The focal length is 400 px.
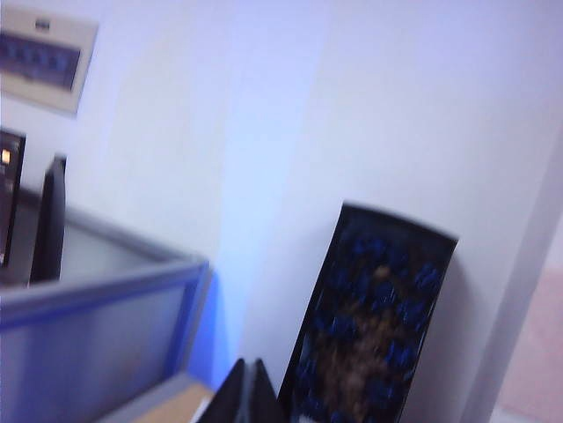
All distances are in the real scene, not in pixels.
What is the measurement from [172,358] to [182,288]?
0.589ft

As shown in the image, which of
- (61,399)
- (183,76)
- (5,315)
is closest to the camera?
(5,315)

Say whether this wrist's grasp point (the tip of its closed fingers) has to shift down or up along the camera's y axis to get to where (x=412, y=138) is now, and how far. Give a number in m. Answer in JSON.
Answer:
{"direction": "up", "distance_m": 0.182}

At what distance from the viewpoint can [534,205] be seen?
73.7 cm

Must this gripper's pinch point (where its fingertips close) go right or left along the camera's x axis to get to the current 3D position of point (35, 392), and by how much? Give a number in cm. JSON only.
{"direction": "left", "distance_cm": 35.8}

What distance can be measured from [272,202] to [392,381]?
1.444 ft

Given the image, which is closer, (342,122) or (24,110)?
(342,122)

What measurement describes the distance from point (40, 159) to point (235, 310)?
29.41 inches

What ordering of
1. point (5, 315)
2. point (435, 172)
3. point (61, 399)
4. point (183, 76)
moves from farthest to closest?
point (183, 76), point (435, 172), point (61, 399), point (5, 315)

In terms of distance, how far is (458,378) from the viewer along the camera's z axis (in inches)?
30.58

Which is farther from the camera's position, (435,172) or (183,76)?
(183,76)

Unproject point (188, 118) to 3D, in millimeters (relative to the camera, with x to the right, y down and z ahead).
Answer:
(-243, -227, 996)

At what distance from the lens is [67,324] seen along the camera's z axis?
60.1cm

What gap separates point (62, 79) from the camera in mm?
1127

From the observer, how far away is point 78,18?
1119 millimetres

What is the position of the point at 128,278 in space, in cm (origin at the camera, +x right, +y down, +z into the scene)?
(-27.0, 11.8, 68.8)

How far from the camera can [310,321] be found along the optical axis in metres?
0.767

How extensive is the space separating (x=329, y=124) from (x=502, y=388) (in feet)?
1.886

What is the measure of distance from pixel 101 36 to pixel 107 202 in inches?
17.64

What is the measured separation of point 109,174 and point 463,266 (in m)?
0.897

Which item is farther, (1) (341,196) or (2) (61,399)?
(1) (341,196)

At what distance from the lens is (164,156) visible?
1021mm

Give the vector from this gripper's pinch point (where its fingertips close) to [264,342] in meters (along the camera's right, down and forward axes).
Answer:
(-0.042, 0.264, 0.819)

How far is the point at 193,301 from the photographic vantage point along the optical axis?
2.974ft

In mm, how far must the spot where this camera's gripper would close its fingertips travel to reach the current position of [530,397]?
632

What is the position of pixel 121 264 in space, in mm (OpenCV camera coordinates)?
(-416, 138, 1013)

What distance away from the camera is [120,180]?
3.505 feet
